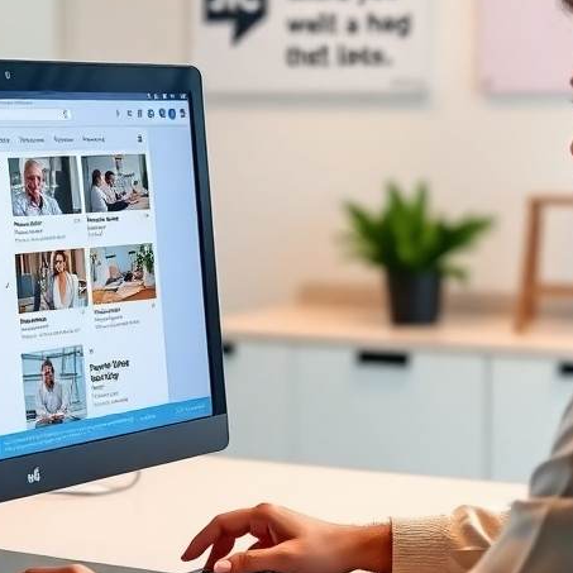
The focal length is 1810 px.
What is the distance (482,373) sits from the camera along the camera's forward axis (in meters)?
4.15

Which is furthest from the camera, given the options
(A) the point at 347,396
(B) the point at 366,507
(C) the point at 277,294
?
(C) the point at 277,294

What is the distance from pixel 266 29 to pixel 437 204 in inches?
27.5

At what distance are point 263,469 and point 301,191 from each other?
112 inches

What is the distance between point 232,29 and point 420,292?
3.51 feet

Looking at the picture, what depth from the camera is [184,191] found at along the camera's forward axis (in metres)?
1.70

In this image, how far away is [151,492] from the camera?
205 cm

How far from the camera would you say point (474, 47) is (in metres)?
4.76

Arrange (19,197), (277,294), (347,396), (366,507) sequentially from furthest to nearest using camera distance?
(277,294), (347,396), (366,507), (19,197)

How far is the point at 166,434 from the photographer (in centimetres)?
167

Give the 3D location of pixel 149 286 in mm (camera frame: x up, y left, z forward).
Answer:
(0, 125, 1658)

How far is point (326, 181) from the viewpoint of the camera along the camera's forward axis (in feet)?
16.3

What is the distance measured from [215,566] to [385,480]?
1.88ft

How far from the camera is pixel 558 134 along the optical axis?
4658mm

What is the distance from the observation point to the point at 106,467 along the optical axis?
1603 millimetres

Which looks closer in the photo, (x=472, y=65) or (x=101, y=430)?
(x=101, y=430)

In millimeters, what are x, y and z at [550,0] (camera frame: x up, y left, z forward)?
(737, -681, 4636)

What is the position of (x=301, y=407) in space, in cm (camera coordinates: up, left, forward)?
(-29, -4, 437)

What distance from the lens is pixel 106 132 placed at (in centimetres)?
162

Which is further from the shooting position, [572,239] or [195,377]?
[572,239]

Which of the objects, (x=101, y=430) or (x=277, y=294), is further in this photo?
(x=277, y=294)

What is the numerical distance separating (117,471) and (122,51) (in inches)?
148

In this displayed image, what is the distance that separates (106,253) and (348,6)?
3383mm
